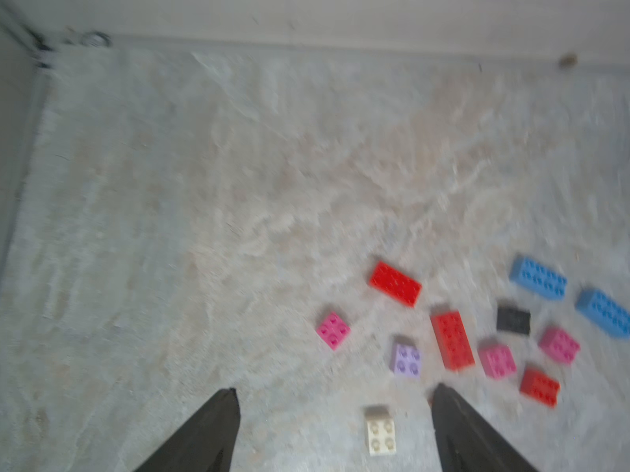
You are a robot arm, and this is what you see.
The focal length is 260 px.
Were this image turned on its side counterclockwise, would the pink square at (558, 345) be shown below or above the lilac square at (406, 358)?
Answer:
above
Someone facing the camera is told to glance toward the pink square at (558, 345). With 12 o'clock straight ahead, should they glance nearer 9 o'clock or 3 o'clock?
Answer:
9 o'clock
